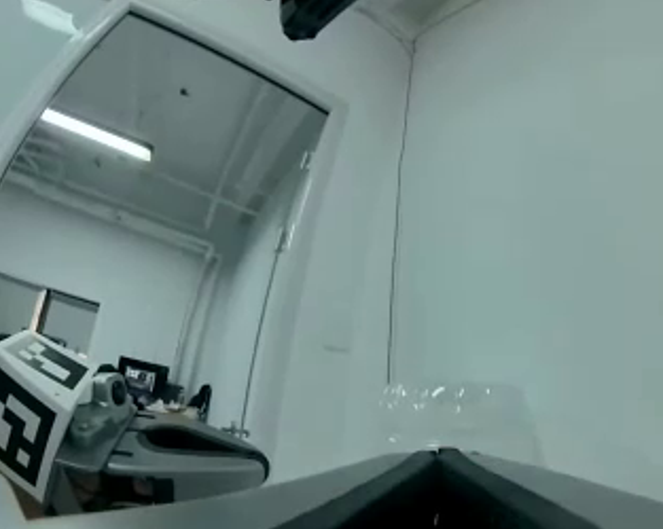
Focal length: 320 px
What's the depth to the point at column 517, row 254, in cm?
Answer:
Approximately 60.0 centimeters.
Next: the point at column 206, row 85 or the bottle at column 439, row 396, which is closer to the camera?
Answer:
The bottle at column 439, row 396.
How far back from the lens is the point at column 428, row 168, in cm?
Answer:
Approximately 102.5 centimeters.
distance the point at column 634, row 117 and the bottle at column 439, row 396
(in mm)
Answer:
Approximately 670 millimeters.
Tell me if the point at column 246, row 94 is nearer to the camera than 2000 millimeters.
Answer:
No.
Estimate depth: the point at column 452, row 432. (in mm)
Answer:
Approximately 358 millimeters.
